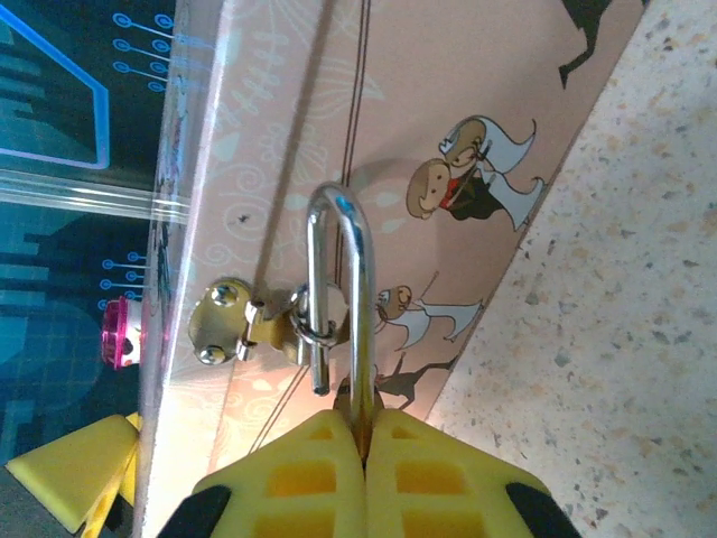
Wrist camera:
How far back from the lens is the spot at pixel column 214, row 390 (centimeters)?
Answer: 9.9
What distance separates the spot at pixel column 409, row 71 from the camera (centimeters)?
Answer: 7.6
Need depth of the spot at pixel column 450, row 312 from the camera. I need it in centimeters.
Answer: 12.1
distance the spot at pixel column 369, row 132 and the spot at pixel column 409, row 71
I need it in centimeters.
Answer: 1.2
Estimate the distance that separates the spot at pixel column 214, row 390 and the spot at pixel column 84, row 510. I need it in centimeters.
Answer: 10.3
